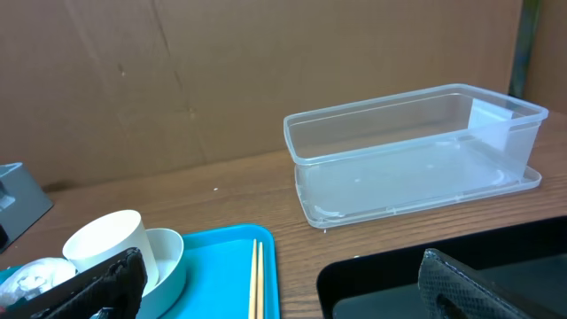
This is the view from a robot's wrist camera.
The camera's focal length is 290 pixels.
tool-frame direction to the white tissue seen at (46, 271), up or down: down
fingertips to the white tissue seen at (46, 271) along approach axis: 19.4 cm
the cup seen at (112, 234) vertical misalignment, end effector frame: down 12.5 cm
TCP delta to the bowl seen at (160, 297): left 12.1 cm, down 17.4 cm, forward 13.0 cm
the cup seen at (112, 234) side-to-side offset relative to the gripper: left 17.7 cm
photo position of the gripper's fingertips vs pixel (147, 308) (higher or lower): higher
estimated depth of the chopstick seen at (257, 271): 32.9 cm
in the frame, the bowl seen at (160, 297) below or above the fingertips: below
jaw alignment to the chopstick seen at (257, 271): left 2.8 cm, down 18.4 cm
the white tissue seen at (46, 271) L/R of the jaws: left
